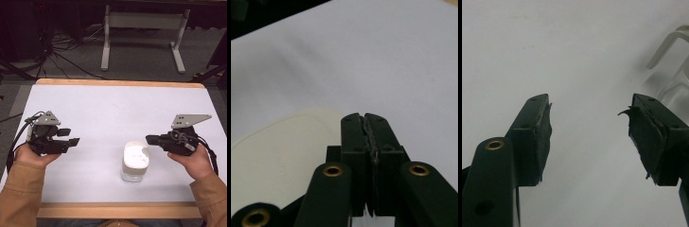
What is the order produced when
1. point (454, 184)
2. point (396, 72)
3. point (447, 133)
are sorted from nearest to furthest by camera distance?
1. point (454, 184)
2. point (447, 133)
3. point (396, 72)

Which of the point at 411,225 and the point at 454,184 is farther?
the point at 454,184

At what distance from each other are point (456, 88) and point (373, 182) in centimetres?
27.9

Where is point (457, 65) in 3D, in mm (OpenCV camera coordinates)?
(165, -71, 344)

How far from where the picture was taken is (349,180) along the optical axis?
0.218ft

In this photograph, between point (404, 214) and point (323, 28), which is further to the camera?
point (323, 28)

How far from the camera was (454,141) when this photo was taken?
0.862 feet

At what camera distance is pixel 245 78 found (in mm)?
384

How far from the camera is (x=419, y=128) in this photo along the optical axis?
11.01 inches

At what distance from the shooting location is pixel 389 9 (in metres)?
0.475

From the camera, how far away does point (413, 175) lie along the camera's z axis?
0.067m

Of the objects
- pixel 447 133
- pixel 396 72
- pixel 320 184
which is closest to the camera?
pixel 320 184

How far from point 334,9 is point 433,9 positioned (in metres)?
0.200

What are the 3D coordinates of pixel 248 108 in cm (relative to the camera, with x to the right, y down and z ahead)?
(-13.9, -0.8, 33.9)

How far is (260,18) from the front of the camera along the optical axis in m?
0.728

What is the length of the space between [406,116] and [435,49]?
14.6 cm

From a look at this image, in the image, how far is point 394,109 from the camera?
30.4cm

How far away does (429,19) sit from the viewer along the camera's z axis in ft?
1.413

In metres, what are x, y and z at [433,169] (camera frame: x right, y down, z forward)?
(0.027, 0.017, 0.070)

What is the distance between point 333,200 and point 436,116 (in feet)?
0.848

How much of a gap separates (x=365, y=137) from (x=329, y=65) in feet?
0.990

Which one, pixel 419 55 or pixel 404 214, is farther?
pixel 419 55

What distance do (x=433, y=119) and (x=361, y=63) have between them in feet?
0.488
